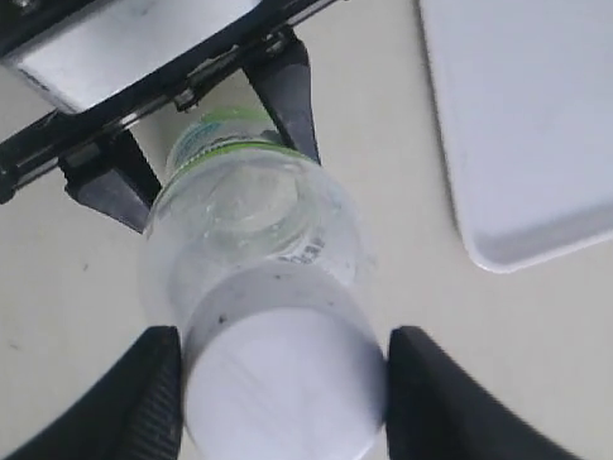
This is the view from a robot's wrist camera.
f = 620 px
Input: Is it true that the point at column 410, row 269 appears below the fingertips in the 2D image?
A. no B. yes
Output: A
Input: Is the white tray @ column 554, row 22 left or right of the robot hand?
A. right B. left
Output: A
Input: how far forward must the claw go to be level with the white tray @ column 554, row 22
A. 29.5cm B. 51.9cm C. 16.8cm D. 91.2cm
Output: A
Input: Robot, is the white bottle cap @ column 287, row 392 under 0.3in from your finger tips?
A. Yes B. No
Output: B
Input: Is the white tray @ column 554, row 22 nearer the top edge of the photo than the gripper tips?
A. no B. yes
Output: B
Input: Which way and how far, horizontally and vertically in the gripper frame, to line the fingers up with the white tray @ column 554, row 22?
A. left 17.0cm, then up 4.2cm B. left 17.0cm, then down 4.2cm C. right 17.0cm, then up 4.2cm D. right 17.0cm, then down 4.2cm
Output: C
